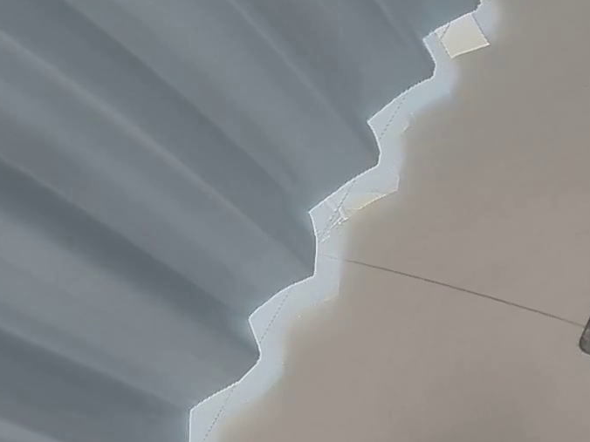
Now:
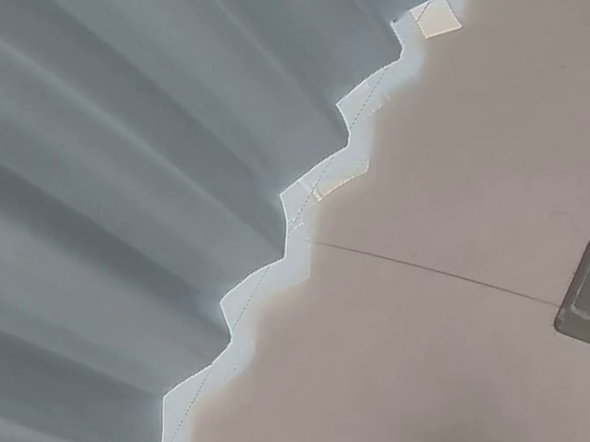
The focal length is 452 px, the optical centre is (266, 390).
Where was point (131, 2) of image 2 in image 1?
[163, 21]
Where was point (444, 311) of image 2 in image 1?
[471, 330]
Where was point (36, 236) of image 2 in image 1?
[69, 252]
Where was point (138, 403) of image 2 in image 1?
[164, 416]
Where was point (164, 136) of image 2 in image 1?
[195, 154]
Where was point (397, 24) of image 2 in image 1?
[428, 41]
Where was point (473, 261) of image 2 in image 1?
[499, 281]
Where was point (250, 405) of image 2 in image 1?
[276, 420]
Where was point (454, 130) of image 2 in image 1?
[480, 149]
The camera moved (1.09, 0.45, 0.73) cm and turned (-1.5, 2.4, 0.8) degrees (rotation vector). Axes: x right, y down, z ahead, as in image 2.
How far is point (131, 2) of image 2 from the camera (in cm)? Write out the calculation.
Match in image 1: (163, 21)
Lens distortion: too large to triangulate
Estimated depth: about 41.2 cm
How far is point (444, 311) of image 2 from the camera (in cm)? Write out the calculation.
Match in image 1: (471, 330)
Lens distortion: too large to triangulate
Estimated depth: about 49.8 cm
